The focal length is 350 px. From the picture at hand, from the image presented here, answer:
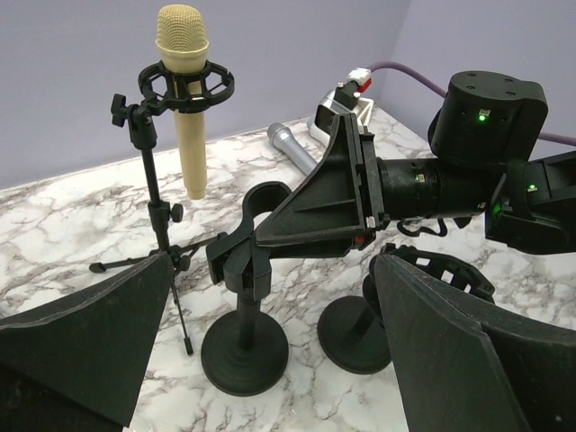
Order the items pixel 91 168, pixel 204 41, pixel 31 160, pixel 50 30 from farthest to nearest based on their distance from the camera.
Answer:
pixel 91 168
pixel 31 160
pixel 50 30
pixel 204 41

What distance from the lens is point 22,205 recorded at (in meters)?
0.563

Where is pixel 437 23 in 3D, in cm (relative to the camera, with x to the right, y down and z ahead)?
(33.3, -44.4, 78.7)

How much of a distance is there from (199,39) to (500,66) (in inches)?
25.75

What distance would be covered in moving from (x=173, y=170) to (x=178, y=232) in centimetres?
15.9

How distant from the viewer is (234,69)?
2.252 ft

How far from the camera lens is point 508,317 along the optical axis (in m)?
0.080

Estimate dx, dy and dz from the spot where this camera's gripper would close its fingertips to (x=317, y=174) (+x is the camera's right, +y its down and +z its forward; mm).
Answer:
(28, -55, 131)

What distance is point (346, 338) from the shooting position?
46.4cm

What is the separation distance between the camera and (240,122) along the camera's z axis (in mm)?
779

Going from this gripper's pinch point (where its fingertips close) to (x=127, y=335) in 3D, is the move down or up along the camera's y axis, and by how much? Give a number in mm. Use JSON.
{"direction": "down", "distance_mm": 18}

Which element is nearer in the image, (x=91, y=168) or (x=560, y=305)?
(x=560, y=305)

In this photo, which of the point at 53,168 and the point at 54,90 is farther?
the point at 53,168

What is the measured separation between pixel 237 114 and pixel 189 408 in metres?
0.573

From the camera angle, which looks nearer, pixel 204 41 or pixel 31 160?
pixel 204 41

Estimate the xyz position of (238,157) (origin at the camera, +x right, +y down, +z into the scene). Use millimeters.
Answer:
(-107, -128, 722)

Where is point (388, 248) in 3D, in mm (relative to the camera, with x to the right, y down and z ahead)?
(95, 27, 340)

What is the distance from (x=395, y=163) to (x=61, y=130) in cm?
55.8

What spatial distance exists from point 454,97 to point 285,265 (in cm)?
35.7

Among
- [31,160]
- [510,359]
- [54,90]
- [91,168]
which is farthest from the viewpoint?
[91,168]

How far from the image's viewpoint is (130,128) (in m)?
0.311

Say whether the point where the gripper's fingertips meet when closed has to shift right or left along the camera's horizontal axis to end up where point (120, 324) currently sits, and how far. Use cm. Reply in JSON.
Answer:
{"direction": "left", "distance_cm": 4.6}

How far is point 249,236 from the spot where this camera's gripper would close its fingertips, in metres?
0.131

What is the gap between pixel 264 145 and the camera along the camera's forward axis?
30.07 inches

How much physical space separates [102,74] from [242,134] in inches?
11.75

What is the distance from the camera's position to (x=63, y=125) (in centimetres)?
57.8

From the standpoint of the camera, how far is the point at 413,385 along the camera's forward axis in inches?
4.15
